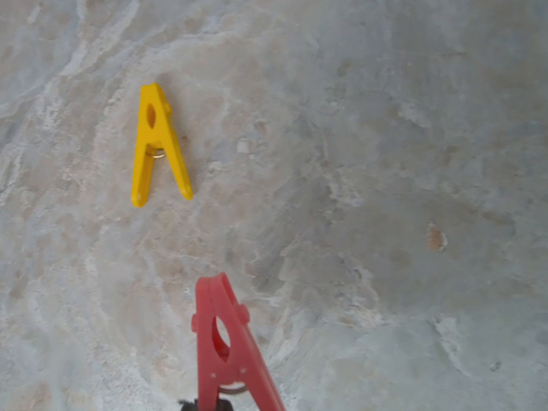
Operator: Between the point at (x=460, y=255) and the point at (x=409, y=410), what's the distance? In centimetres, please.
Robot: About 6.7 centimetres, straight-line.
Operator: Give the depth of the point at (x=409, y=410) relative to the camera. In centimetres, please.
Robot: The camera is 14.6 centimetres from the point at (x=409, y=410).
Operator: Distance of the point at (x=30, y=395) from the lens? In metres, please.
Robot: The point at (x=30, y=395) sits about 0.148 metres away.
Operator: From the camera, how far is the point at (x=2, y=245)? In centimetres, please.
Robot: Its depth is about 15.6 centimetres.
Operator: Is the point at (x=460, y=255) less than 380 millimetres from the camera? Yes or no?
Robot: yes
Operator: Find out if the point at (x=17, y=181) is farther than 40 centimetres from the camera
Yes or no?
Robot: no
